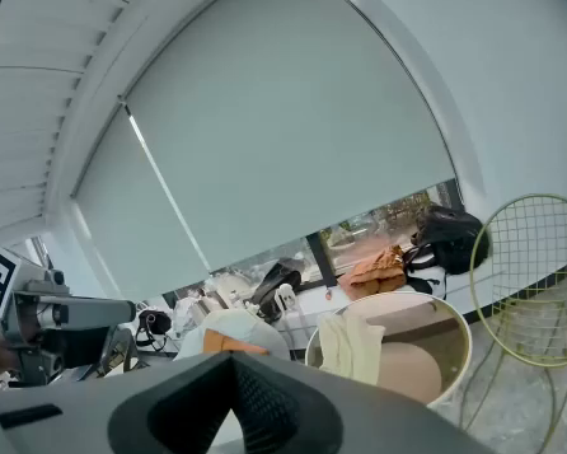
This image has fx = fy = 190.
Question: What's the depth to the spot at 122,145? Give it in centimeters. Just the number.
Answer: 139

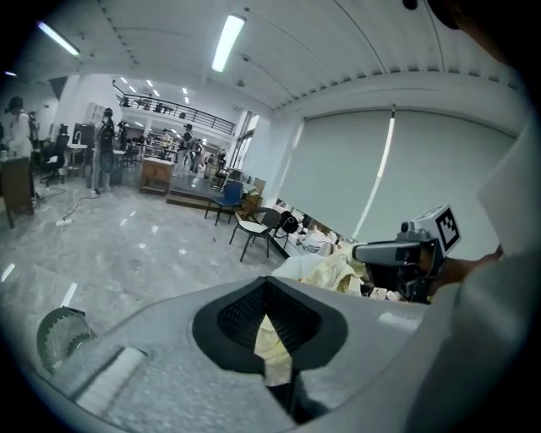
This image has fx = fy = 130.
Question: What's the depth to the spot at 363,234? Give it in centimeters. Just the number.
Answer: 128

